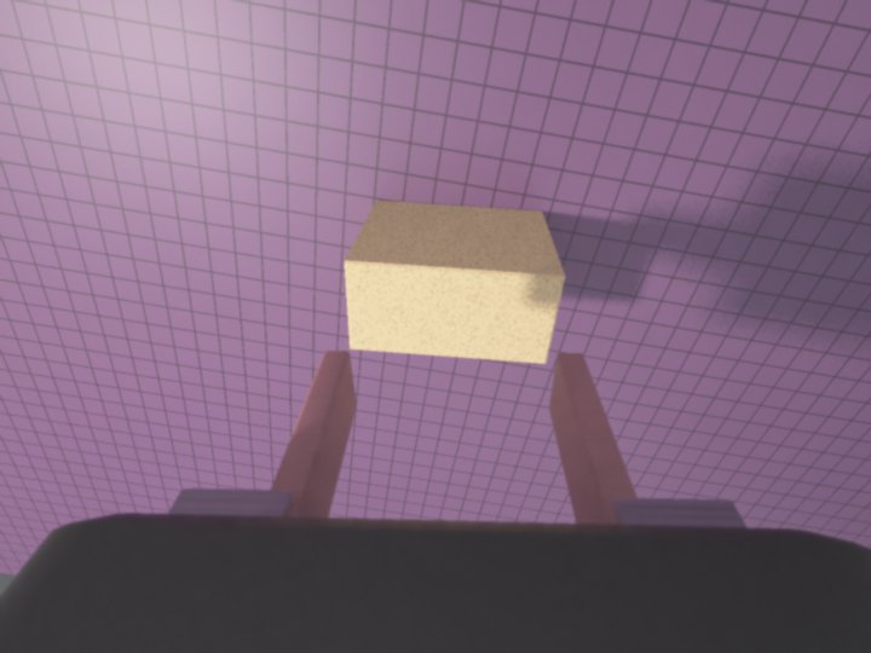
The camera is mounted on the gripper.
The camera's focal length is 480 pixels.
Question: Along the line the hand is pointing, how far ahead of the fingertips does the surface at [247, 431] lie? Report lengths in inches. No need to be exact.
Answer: About 5 inches

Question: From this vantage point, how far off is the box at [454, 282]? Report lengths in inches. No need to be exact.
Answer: About 6 inches

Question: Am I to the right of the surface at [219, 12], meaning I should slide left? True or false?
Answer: True

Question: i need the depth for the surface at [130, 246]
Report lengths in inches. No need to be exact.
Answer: About 9 inches

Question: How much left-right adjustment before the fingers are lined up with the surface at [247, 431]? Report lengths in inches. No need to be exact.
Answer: Left: 5 inches

